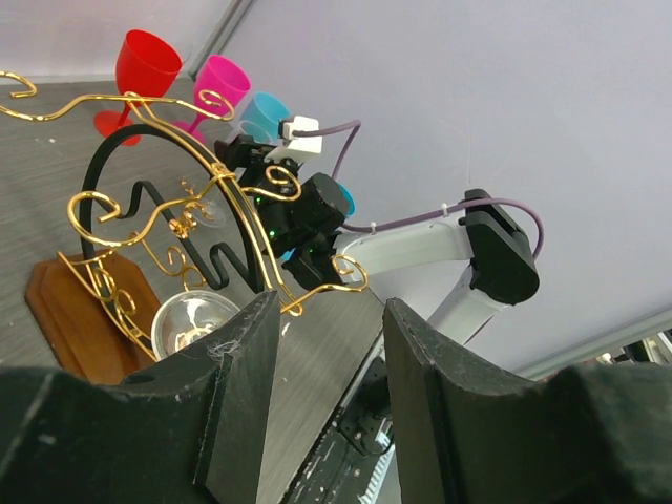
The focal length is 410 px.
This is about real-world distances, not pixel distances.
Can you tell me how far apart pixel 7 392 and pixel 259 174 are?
0.550m

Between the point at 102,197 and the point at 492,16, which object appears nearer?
the point at 102,197

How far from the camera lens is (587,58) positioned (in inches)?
26.49

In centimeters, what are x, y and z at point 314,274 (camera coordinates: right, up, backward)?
(-2.9, -2.7, -54.1)

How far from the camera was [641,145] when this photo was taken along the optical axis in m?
0.687

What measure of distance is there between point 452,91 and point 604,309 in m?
0.526

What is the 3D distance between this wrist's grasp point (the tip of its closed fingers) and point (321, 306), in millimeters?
659

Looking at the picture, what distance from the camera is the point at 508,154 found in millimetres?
777

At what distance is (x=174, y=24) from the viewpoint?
0.791 meters

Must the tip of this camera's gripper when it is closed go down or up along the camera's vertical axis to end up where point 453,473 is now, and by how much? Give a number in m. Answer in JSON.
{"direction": "down", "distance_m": 0.020}

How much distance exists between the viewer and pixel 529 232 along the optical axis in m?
0.813

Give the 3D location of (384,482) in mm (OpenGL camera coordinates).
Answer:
(79, -373, -666)

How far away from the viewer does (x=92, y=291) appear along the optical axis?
1.512 ft

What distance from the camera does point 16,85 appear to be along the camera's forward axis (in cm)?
60.8

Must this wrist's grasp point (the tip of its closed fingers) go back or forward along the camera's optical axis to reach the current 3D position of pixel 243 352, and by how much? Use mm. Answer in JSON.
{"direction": "back", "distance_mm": 59}

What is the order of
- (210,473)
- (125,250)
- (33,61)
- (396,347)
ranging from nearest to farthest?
(210,473), (396,347), (125,250), (33,61)

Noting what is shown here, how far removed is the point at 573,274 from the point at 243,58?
843mm

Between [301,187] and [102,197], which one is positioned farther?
[301,187]

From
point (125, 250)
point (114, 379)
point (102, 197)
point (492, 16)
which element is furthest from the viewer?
point (492, 16)

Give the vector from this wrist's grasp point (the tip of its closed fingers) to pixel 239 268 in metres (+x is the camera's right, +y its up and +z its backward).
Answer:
(-0.085, 0.004, -0.221)

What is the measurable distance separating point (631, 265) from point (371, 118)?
578mm

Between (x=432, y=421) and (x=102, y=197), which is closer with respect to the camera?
(x=432, y=421)

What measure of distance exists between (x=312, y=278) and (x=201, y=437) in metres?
0.483

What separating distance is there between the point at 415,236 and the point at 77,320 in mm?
412

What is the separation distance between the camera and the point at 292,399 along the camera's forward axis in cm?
63.6

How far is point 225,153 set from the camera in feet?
1.861

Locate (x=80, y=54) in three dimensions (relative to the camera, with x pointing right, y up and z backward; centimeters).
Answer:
(-43.2, 33.7, -68.5)
